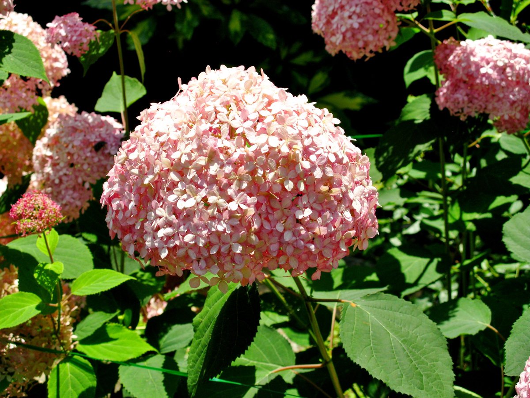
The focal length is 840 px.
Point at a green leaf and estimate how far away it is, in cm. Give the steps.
Position in the image: (62, 254)
Edge pixels: (9, 242), (93, 263)
Size in pixels = √((93 − 9)² + (263 − 242)²) = 87 px
Physical size ≈ 7.6 cm
Distance = focal length × physical size ÷ size in pixels = 840 × 7.6 ÷ 87 = 73.4 cm
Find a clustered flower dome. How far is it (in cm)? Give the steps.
Position in the image: (239, 182)
Edge pixels: (109, 174), (376, 193)
Size in pixels = √((376 − 109)² + (193 − 174)²) = 268 px
Physical size ≈ 17.4 cm
Distance = focal length × physical size ÷ size in pixels = 840 × 17.4 ÷ 268 = 54.5 cm
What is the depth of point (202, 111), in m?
0.562
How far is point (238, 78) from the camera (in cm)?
58.6
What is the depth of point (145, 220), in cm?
56.2
